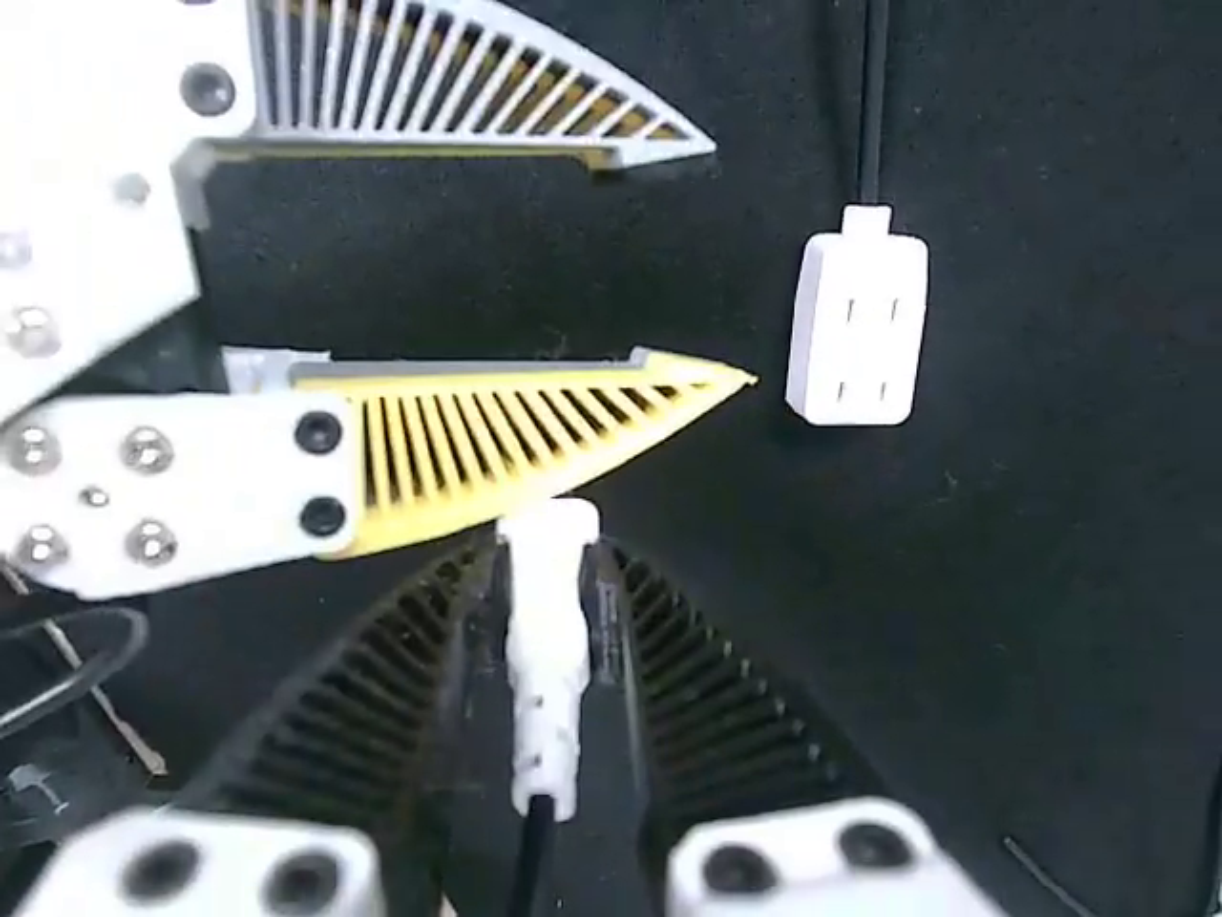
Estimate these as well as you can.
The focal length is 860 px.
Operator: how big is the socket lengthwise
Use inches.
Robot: The estimated length of the socket is 2.3in.
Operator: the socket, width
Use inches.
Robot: The breadth of the socket is about 1.3in.
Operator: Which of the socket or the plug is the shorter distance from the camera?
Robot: Between the plug and the socket, the nearer to the camera turns out to be the plug.
